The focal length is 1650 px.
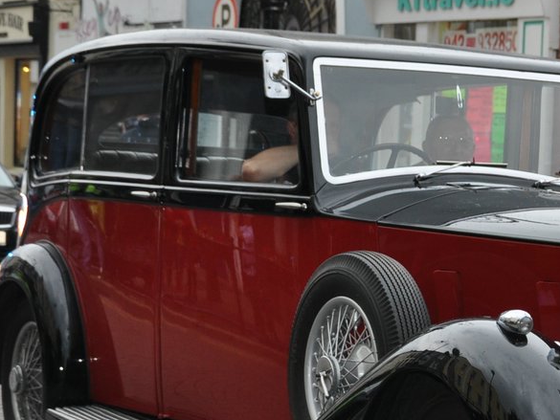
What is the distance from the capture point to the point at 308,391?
19.7 ft

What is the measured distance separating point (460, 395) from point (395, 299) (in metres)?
0.81

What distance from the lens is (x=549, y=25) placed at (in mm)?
19041

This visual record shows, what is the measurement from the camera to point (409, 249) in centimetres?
580

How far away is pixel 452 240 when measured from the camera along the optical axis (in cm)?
564

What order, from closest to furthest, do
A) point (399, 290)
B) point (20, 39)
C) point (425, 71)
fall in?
point (399, 290)
point (425, 71)
point (20, 39)

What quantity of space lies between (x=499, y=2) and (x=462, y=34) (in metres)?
1.21

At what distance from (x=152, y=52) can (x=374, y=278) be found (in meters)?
2.12

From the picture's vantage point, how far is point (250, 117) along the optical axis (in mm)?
6751

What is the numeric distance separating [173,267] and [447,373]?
2.35 m

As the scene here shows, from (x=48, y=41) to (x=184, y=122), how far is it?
25.6 meters

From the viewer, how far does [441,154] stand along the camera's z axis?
6.48 meters

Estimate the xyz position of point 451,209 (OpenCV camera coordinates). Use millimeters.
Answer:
(618, -5, 5938)

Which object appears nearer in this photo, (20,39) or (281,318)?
(281,318)

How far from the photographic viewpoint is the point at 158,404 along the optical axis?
7.15m

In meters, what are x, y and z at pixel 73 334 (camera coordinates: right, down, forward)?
(-0.94, 0.57, 7.60)

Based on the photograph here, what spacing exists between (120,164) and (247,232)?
115 centimetres

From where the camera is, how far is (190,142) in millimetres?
6971

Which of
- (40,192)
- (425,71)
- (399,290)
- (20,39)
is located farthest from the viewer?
(20,39)

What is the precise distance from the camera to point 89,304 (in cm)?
766

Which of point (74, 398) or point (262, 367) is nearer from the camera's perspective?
point (262, 367)

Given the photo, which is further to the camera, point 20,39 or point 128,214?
point 20,39

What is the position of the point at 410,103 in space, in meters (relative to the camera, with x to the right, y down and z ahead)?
(0.52, -0.42, 6.56)
